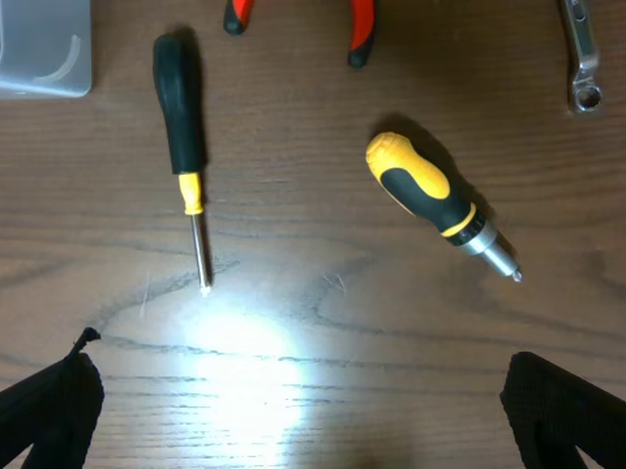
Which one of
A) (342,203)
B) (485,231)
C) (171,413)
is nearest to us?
(485,231)

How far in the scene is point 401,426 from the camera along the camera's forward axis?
0.276 meters

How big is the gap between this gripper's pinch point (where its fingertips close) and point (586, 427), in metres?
0.054

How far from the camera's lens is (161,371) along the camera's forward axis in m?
0.274

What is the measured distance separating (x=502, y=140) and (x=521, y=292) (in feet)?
0.303

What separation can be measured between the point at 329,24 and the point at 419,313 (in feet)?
0.585

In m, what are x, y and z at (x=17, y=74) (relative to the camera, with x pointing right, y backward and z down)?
(-0.121, -0.167, -0.065)

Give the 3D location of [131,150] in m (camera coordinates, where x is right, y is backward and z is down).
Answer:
(-0.110, -0.251, -0.051)

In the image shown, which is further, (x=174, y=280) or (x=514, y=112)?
(x=174, y=280)

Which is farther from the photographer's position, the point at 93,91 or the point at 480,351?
the point at 480,351

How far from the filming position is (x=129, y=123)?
0.248 meters

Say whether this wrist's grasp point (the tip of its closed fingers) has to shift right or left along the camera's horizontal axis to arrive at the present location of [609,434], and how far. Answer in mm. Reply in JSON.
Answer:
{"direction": "right", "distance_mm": 49}

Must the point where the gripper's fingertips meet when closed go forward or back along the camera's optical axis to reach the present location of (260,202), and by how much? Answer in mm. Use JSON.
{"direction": "forward", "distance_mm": 160}

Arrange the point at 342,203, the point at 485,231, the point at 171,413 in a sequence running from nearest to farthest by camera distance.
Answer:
1. the point at 485,231
2. the point at 342,203
3. the point at 171,413

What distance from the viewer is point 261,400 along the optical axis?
0.276 meters

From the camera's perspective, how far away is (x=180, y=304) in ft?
0.873

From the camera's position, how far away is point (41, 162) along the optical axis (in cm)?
25.3

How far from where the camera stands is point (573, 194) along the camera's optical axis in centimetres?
25.0

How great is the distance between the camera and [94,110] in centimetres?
24.7

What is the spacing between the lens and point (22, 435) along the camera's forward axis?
0.224ft

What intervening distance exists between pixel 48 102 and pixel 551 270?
31.8cm

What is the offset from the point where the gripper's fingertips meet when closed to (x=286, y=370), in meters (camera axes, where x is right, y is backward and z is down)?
(-0.014, -0.177, 0.053)

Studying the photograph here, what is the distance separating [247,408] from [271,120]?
18.5cm

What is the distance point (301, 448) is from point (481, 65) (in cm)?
26.2

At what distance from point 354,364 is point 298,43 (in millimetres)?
196

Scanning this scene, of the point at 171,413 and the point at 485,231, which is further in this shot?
the point at 171,413

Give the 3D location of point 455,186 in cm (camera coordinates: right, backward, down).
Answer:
(7.7, -23.0, -2.6)
